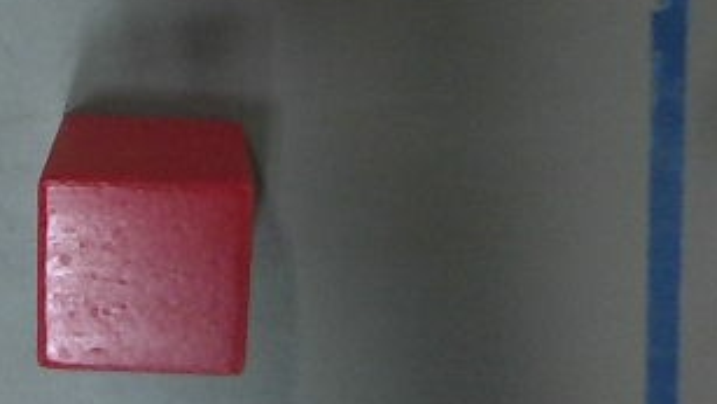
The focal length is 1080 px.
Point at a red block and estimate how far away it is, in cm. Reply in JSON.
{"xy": [148, 274], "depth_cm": 24.2}
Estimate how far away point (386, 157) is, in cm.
28.8
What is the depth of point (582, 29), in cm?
28.0
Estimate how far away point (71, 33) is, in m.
0.28
